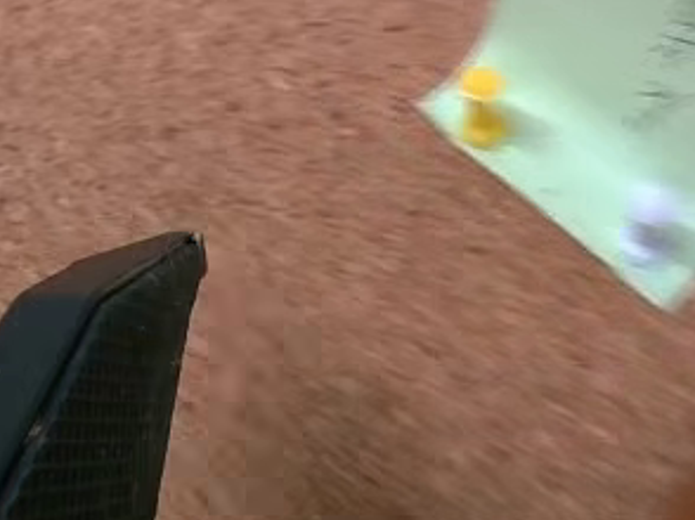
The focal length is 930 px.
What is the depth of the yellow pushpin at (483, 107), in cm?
15.1
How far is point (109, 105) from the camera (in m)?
0.16
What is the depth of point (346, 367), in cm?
12.9
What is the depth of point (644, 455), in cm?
12.1
